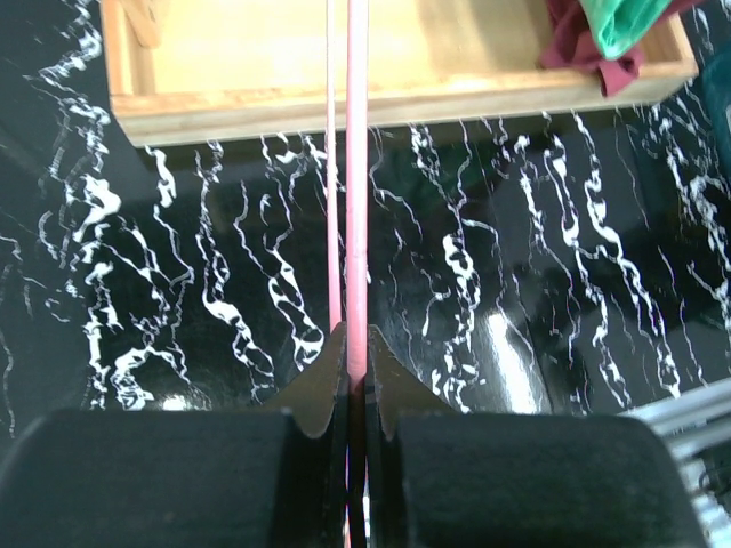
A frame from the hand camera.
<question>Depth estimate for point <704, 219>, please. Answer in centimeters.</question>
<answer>48.9 cm</answer>
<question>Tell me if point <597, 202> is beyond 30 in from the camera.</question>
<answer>No</answer>
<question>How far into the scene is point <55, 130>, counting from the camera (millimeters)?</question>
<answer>375 mm</answer>
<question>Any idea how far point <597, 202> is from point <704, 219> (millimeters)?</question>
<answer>134 mm</answer>
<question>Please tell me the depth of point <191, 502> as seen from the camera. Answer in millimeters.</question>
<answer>34 mm</answer>
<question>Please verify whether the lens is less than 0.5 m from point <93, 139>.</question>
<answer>Yes</answer>
